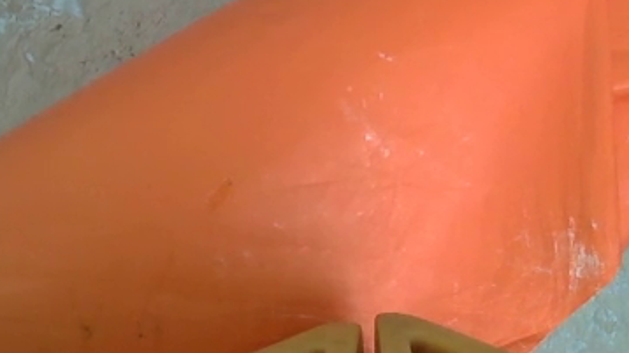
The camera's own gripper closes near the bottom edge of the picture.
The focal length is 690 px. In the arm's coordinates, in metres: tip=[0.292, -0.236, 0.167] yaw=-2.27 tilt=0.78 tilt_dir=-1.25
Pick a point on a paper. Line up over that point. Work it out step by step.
Paper: pixel (329, 153)
Where the gripper would land: (149, 273)
Offset right in the picture ≈ -0.005 m (as if seen from straight overhead; perspective puts the point's pixel right of the landing spot)
Offset up in the picture ≈ 0.027 m
Picture right, in the arm's axes = (cos(yaw), sin(yaw)) = (cos(-2.27), sin(-2.27)) = (-0.644, -0.765)
Picture up, in the arm's axes = (-sin(yaw), cos(yaw)) = (0.765, -0.644)
Move = offset right × picture right + offset up × picture up = -0.005 × (-0.644, -0.765) + 0.027 × (0.765, -0.644) = (0.024, -0.014) m
New position = tip + move = (0.292, -0.236) + (0.024, -0.014) = (0.316, -0.250) m
Distance to move = √(0.024² + (-0.014)²) = 0.028 m
Lined up before moving (within 0.02 m)? 0.028 ≥ 0.02, so no
